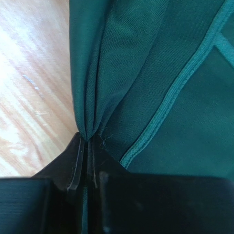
depth reading for the napkin near (204, 118): 15 cm
the napkin near (204, 118) lateral offset from jaws: 8 cm to the right
